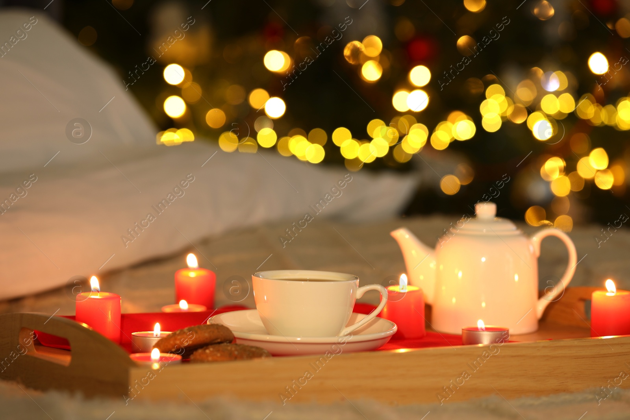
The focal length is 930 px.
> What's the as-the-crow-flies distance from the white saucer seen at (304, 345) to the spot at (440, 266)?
Straight line: 23.7 centimeters.
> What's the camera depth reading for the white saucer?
75.0 centimeters.
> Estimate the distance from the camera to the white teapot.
It's 90.8 centimeters away.
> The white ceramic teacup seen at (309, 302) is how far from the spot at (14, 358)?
roughly 24.3 centimeters
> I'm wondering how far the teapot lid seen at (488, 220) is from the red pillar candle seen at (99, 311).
My estimate is 39.1 centimeters.
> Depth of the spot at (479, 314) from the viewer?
90.2 centimeters or so.
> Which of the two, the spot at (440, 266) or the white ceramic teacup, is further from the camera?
It would be the spot at (440, 266).
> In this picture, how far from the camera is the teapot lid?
Its depth is about 94.4 centimeters.
